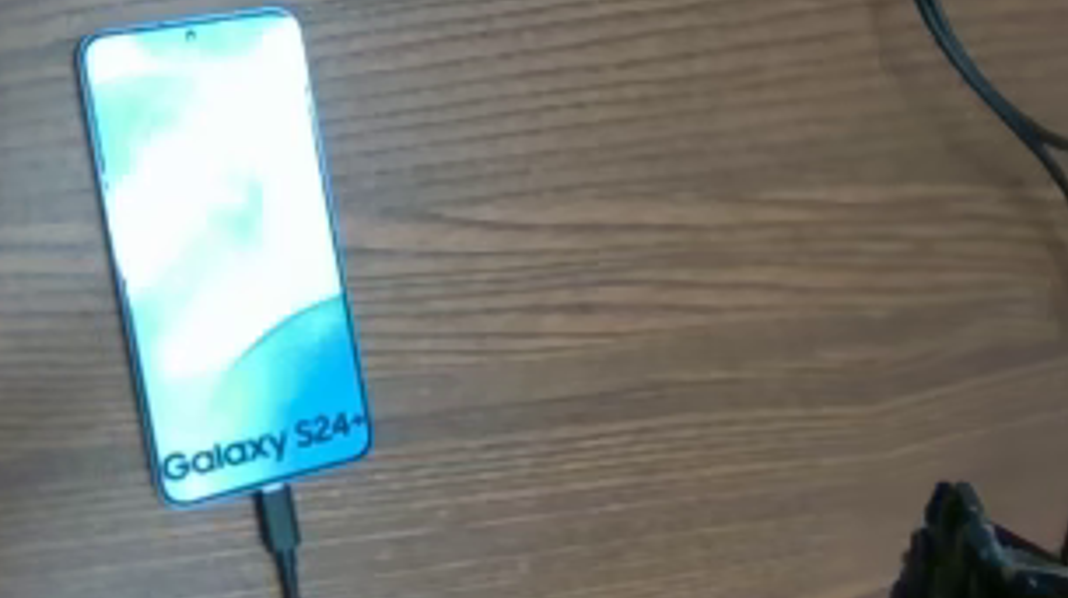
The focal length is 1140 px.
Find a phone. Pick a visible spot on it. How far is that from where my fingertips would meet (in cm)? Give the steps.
Where the fingertips would meet: at (366, 565), depth ≈ 9.5 cm
Phone: at (201, 85), depth ≈ 38.1 cm
Ahead = object depth − fingertip depth = 38.1 − 9.5 = 28.6 cm
Right of the fingertips ≈ -5.8 cm
Down from the fingertips ≈ -6.0 cm
Total distance = √(ahead² + right² + down²) = √(28.6² + (-5.8)² + (-6.0)²) = 29.8 cm
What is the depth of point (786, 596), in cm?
45.6
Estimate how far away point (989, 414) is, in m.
0.499
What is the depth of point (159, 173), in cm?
37.5
